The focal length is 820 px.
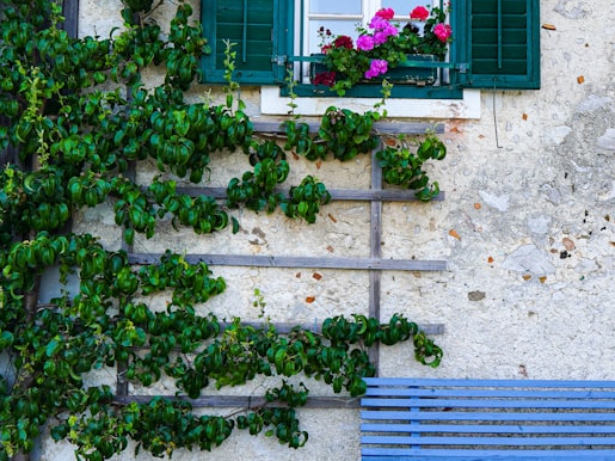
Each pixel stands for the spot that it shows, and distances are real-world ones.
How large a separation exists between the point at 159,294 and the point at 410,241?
50.4 inches

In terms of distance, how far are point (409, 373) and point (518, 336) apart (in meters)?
0.59

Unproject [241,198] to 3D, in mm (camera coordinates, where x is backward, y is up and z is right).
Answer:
(-4069, 158, -318)

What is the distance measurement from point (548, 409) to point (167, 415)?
6.02 feet

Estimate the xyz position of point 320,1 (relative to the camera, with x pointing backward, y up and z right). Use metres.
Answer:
(-4.32, 1.22, 0.07)

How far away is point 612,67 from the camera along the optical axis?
13.6ft

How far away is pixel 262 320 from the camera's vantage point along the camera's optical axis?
415cm

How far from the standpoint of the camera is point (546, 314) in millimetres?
4145

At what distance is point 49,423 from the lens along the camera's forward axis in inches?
166

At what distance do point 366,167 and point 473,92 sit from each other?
672 millimetres

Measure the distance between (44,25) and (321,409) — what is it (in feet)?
7.76

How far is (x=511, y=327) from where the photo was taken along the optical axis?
13.6 feet

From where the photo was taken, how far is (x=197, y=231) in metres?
4.00

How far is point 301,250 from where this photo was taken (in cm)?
416

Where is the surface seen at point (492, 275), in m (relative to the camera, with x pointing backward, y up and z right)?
(-4.15, -0.23, 0.94)

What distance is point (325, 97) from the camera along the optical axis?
412cm

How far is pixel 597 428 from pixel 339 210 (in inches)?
64.7

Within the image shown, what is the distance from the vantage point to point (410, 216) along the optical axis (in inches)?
164
